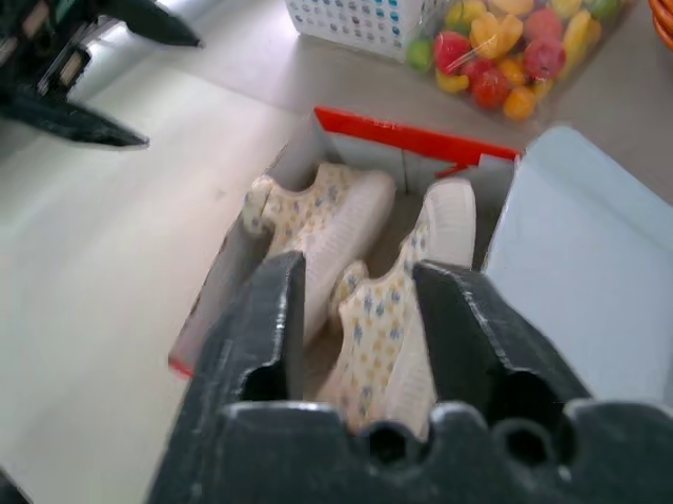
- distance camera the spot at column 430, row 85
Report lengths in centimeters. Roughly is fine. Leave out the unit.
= 39
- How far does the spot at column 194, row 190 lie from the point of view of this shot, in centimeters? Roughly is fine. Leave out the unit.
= 39
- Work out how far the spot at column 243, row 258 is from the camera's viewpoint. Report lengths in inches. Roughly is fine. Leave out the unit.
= 11
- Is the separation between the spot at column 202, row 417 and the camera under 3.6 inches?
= Yes.
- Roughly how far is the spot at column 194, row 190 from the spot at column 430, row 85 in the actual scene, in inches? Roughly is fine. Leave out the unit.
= 9
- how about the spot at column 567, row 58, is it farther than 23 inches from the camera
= No.
